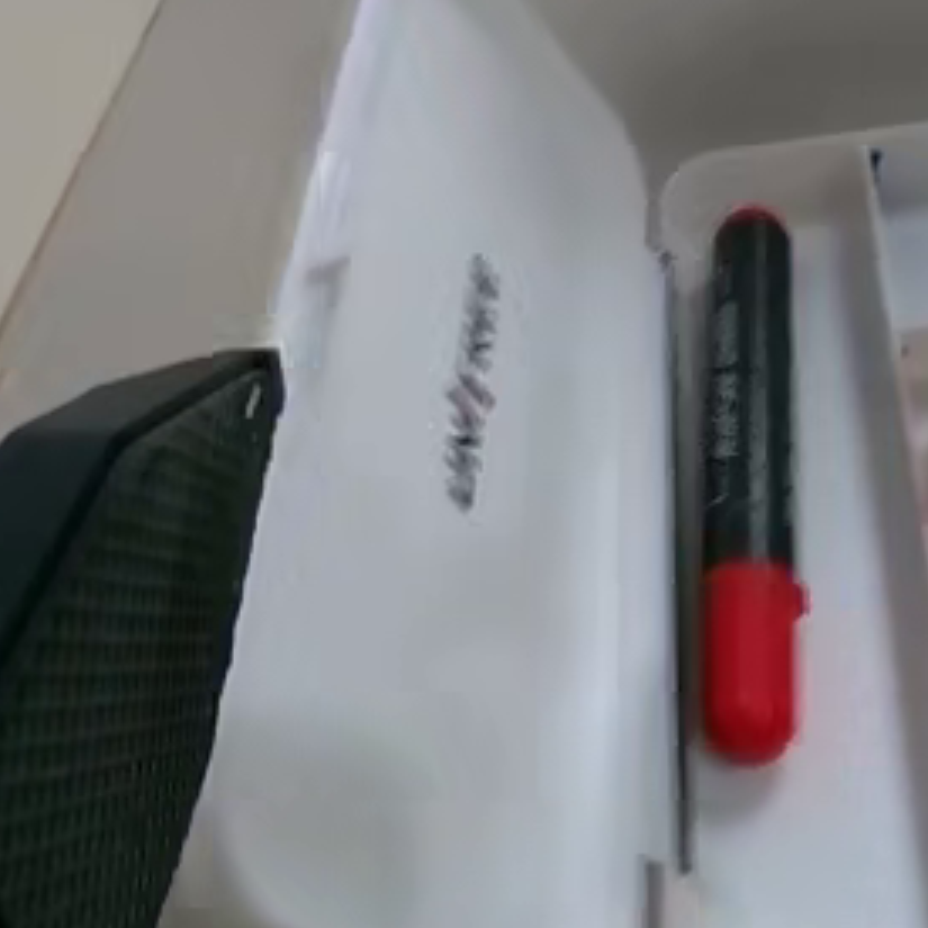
Give me the width of the red marker at <744, 470>, please. (in cm) Answer in a sentence.
The width across the red marker at <744, 470> works out to 1.6 cm.
What is the depth value of the red marker at <744, 470>? (in cm) Answer in a sentence.
Judging by eye, the red marker at <744, 470> is 24.2 cm from the camera.
